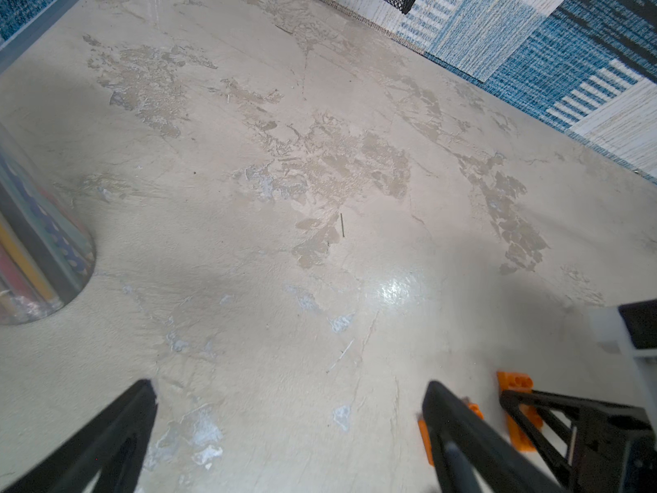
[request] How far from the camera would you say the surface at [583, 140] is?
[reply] 627 mm
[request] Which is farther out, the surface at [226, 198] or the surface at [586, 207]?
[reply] The surface at [586, 207]
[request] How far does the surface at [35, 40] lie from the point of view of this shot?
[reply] 234 mm
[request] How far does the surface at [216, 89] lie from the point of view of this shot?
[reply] 297 mm
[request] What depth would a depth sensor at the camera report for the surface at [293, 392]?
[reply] 224 mm
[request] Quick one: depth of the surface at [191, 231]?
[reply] 233 mm
